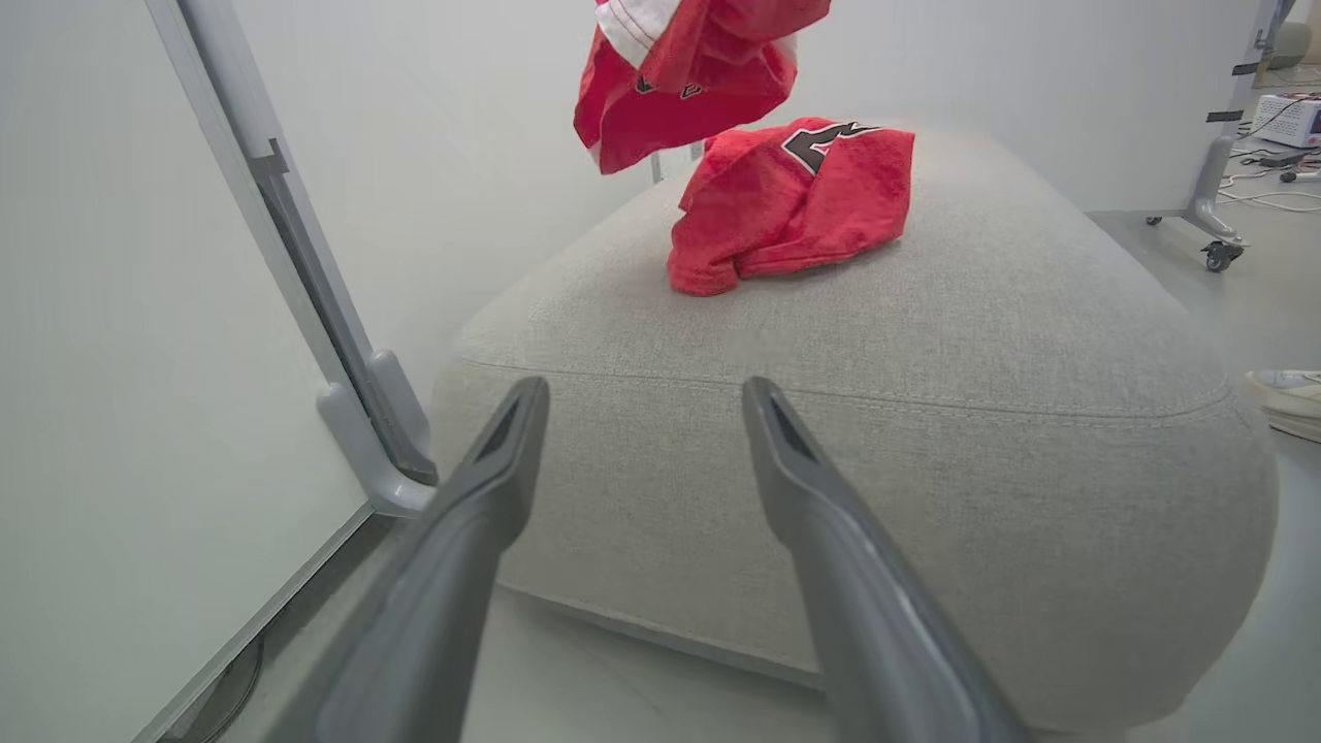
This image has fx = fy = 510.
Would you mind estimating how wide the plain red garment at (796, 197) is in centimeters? about 17.0cm
